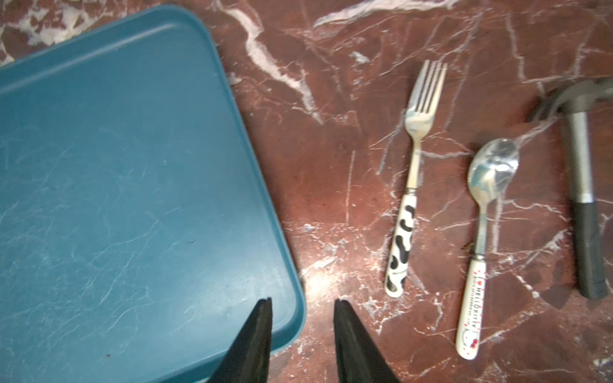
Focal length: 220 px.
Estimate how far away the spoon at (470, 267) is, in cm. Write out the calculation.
Physical size ≈ 16.9 cm
Endpoints: (455, 341), (499, 138)
Size in pixels = √((499 - 455)² + (341 - 138)²) = 208 px
Distance = focal length · physical size / size in pixels = 220 · 16.9 / 208 = 17.9 cm
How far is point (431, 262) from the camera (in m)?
0.192
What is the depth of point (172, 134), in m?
0.173
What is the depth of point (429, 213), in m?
0.189
